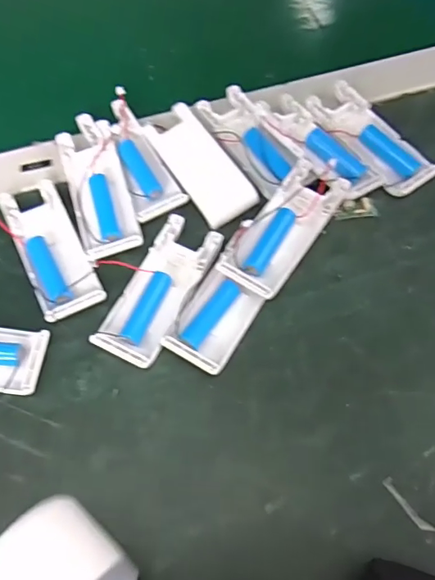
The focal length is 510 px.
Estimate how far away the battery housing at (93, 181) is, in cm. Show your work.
Edge pixels: (92, 120), (132, 248)
True size ≈ 9.4 cm
Size in the image = sqrt((132 - 92)^2 + (248 - 120)^2) = 134 px
Distance = focal length * true size / size in the image = 510 * 9.4 / 134 = 35.8 cm
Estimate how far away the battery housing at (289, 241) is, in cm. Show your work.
Edge pixels: (331, 167), (244, 288)
True size ≈ 9.9 cm
Size in the image = sqrt((331 - 244)^2 + (288 - 167)^2) = 149 px
Distance = focal length * true size / size in the image = 510 * 9.9 / 149 = 33.9 cm
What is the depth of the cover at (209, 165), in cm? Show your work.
Edge pixels: (173, 105), (247, 210)
True size ≈ 9.3 cm
Size in the image = sqrt((247 - 173)^2 + (210 - 105)^2) = 128 px
Distance = focal length * true size / size in the image = 510 * 9.3 / 128 = 37.1 cm
